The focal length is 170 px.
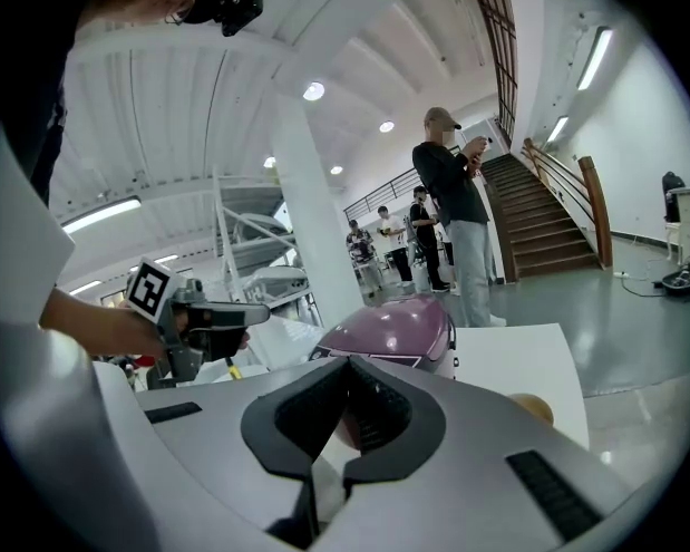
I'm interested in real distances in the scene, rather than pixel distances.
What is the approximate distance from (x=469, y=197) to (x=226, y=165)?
9.084 feet

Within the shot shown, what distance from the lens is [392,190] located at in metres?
5.959

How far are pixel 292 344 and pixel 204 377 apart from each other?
817mm

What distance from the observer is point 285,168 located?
102.5 centimetres

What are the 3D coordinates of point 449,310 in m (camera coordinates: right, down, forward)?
(1.232, 0.409, 1.769)

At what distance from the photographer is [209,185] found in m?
1.827

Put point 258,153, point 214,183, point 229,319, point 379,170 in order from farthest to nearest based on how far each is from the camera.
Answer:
1. point 379,170
2. point 258,153
3. point 214,183
4. point 229,319

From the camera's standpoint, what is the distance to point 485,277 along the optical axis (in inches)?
33.63

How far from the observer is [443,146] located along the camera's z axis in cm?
86.1

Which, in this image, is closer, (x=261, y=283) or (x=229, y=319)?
(x=229, y=319)

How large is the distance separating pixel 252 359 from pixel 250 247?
100.2 cm

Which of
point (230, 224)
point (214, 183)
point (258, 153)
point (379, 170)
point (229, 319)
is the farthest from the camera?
point (379, 170)

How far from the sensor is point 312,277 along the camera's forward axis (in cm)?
110.1

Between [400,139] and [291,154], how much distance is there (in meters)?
6.232

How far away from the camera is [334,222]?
43.71 inches

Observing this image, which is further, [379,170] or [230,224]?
[379,170]

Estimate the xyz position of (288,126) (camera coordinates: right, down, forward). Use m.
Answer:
(-0.421, -1.091, 0.958)

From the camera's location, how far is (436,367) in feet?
0.682

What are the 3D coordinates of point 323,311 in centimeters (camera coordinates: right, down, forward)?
(-14.3, 24.1, 111.5)

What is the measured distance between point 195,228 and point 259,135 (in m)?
2.789

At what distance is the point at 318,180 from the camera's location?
106.9cm

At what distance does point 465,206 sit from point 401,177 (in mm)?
5959
